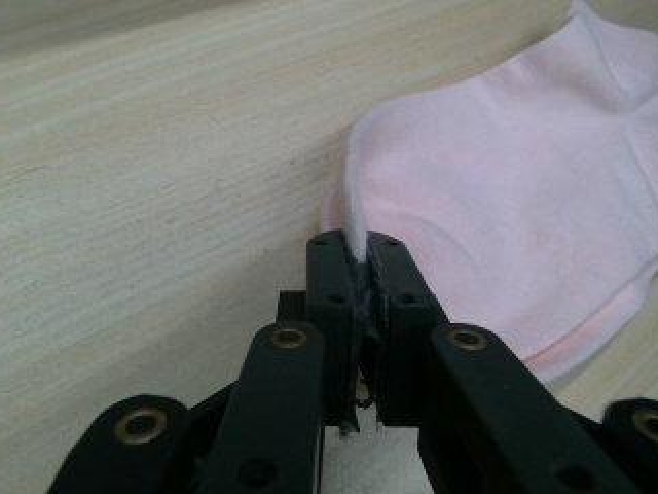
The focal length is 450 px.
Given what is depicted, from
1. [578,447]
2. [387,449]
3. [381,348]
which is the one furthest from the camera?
[387,449]

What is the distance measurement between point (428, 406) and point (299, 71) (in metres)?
0.113

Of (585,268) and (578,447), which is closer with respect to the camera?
(578,447)

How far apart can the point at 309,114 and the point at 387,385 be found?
3.66 inches

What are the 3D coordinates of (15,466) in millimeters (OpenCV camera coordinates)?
(-63, 44, 87)

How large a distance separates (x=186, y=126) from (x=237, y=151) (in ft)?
0.053

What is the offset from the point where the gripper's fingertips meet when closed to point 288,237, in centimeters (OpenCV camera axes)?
(-1.7, -1.0, 0.9)

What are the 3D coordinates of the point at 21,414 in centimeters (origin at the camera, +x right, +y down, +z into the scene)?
(-6.5, 3.5, 9.1)

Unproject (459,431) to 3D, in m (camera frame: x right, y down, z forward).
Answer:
(0.018, 0.025, 0.062)

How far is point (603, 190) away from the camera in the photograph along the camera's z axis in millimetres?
142

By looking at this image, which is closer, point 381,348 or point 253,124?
point 381,348

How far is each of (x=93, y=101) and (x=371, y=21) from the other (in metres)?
0.100

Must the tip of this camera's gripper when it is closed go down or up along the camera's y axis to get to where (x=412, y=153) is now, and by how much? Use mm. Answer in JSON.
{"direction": "up", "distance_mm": 34}

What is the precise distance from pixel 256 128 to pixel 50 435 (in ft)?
0.306

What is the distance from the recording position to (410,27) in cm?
16.8

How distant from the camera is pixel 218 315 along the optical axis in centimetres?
11.0

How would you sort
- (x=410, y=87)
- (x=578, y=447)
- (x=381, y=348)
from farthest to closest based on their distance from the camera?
(x=410, y=87) → (x=381, y=348) → (x=578, y=447)

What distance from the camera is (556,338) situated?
0.113 m

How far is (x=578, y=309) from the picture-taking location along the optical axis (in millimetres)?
119

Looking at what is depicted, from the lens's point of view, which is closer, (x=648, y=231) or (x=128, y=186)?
(x=128, y=186)

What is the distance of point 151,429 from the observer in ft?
0.184

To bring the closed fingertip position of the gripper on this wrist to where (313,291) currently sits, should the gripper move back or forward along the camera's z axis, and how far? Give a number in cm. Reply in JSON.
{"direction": "back", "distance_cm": 3.4}

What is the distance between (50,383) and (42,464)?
0.052 ft

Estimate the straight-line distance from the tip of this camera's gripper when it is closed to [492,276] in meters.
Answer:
0.036

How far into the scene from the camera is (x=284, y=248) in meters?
0.121

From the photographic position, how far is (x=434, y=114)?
0.136m

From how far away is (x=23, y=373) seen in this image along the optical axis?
0.307 ft
